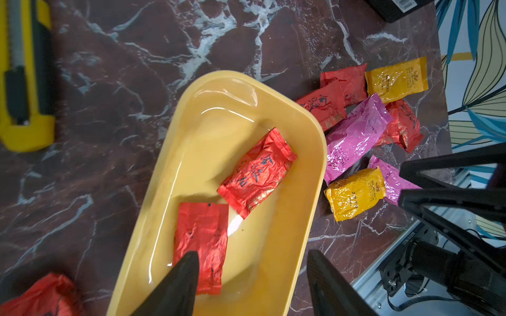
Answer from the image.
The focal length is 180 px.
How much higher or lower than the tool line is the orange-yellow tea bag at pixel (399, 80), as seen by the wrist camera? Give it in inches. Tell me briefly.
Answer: Roughly 2.4 inches up.
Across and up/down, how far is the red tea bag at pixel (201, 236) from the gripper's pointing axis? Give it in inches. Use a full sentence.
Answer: The gripper should go 2.1 inches to the left and 2.7 inches down.
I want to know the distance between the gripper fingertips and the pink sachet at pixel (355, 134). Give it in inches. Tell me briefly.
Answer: Around 9.2 inches to the pink sachet at pixel (355, 134).
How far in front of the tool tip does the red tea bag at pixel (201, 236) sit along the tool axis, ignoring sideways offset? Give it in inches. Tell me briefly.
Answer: 2.8 inches ahead.
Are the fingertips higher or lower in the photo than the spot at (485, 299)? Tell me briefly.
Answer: The fingertips are higher in the photo.
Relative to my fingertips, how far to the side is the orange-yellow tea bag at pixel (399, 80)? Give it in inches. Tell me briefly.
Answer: 9.8 inches to the right, approximately.
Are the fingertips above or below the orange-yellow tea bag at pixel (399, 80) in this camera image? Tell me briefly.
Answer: The fingertips appear below the orange-yellow tea bag at pixel (399, 80) in the camera image.
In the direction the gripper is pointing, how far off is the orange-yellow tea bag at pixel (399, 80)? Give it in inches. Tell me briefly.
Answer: 10.2 inches or so.
